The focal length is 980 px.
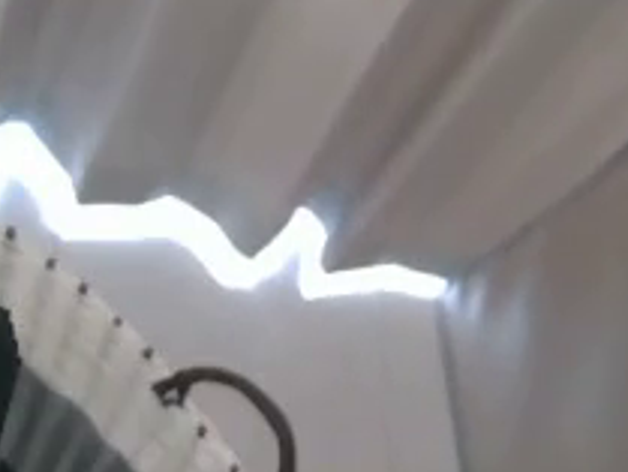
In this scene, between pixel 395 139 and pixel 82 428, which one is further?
pixel 395 139

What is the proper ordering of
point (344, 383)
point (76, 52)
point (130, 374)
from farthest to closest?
1. point (344, 383)
2. point (76, 52)
3. point (130, 374)

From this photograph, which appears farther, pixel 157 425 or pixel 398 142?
pixel 398 142

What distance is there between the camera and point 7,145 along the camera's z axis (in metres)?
1.309

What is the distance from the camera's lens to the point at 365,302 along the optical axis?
1.514m

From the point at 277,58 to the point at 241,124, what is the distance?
4.60 inches

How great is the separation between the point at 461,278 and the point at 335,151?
37.5 centimetres

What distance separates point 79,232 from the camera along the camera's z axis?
134.1cm

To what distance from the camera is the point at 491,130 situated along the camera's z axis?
1324mm

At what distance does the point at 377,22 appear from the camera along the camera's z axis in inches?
45.31

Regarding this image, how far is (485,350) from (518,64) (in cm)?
45.5

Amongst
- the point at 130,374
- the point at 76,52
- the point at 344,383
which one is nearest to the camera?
the point at 130,374

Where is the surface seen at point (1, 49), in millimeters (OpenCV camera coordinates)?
(-362, -214, 1155)

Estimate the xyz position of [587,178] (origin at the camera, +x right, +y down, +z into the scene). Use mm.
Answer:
(390, -79, 1405)

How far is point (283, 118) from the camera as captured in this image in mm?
1263

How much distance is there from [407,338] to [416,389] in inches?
3.54

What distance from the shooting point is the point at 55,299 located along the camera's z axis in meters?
0.779

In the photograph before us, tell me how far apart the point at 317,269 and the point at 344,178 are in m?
0.181

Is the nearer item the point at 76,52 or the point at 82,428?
the point at 82,428

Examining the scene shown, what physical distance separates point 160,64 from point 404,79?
30.0cm

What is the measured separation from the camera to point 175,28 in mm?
1152

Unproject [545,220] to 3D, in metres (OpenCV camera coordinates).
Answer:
(0.344, -0.020, 1.459)

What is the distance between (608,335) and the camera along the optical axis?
128.2 centimetres
